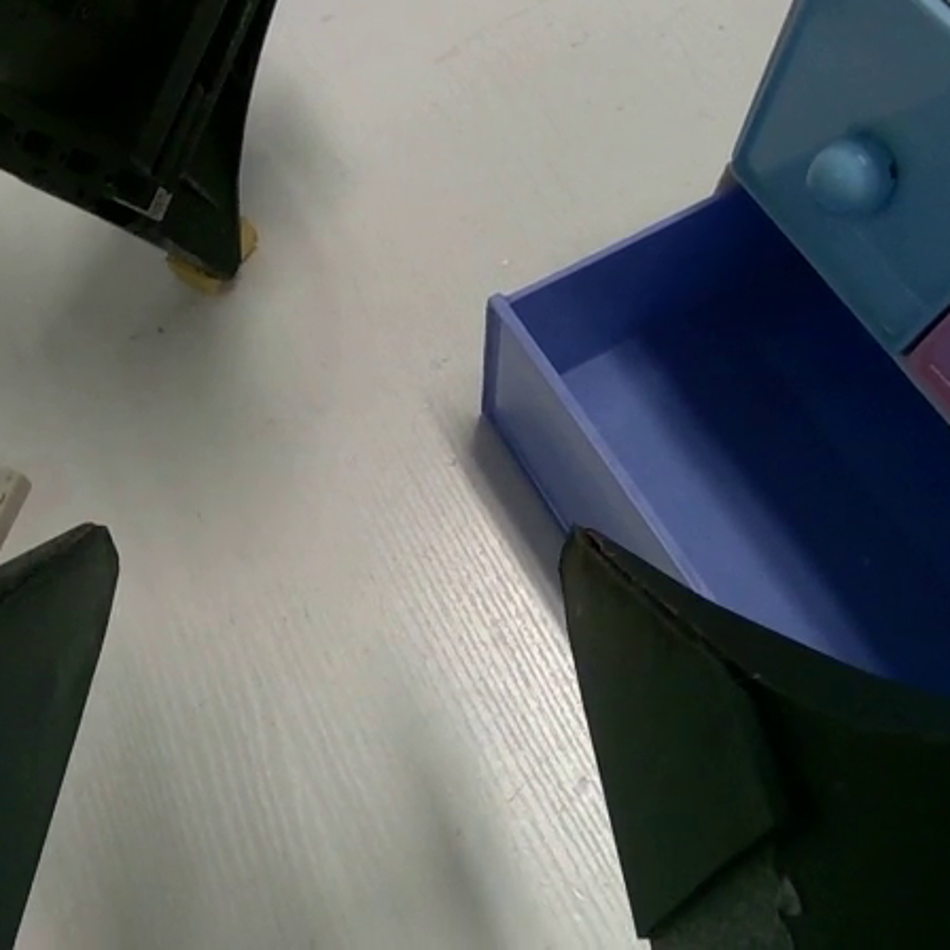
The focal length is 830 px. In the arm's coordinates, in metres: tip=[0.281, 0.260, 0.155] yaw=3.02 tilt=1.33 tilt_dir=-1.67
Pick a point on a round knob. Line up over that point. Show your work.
Round knob: pixel (847, 181)
Where the gripper would land: (381, 685)
Error right in the image ≈ 0.116 m
Error up in the image ≈ 0.092 m
Image right, in the arm's axes = (cos(yaw), sin(yaw)) = (cos(3.02), sin(3.02)) = (-0.993, 0.121)
Image up, in the arm's axes = (-sin(yaw), cos(yaw)) = (-0.121, -0.993)
Move = error right × image right + error up × image up = 0.116 × (-0.993, 0.121) + 0.092 × (-0.121, -0.993) = (-0.126, -0.077) m
Goal = tip + move = (0.281, 0.260) + (-0.126, -0.077) = (0.155, 0.183) m
Length of the move = √((-0.126)² + (-0.077)²) = 0.148 m
Lined up to begin with (within 0.02 m)? 0.148 ≥ 0.02, so no
